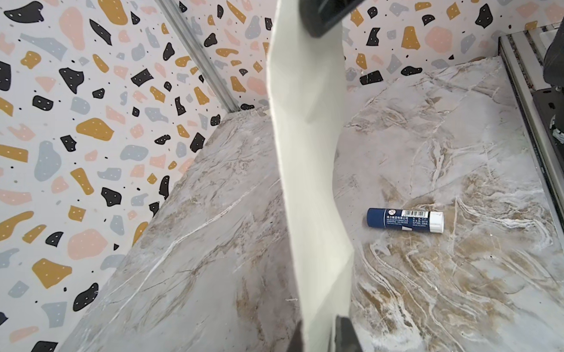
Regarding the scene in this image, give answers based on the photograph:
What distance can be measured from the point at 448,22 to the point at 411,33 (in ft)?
0.265

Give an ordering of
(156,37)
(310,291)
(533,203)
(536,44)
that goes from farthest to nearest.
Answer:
(156,37) > (536,44) > (533,203) > (310,291)

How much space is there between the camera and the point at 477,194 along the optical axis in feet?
1.159

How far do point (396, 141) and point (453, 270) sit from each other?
24.2 cm

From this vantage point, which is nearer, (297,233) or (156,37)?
(297,233)

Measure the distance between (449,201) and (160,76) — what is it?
0.698 metres

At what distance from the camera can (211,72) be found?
863 millimetres

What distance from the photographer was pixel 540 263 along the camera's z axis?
0.270m

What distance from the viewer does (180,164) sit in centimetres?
78.3

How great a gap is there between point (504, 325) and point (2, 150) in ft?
2.366

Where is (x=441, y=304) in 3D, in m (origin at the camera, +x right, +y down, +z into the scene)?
(0.174, 0.131, 0.293)

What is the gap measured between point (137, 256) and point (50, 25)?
42.2cm

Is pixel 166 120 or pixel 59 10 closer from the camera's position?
pixel 59 10

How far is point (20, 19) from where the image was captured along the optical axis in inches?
21.63

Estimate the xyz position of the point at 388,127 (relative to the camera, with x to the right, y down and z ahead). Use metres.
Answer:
(0.204, -0.084, 0.523)

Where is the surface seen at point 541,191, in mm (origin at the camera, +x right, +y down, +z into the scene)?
(324, 18, 315)

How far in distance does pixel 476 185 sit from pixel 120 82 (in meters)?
0.710

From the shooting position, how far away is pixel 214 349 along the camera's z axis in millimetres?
393

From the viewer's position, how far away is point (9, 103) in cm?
53.2

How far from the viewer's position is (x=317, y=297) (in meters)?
0.083

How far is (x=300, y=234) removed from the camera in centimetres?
8.1

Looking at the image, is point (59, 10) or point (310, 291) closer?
point (310, 291)

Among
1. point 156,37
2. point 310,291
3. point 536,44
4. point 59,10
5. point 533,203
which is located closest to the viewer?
point 310,291
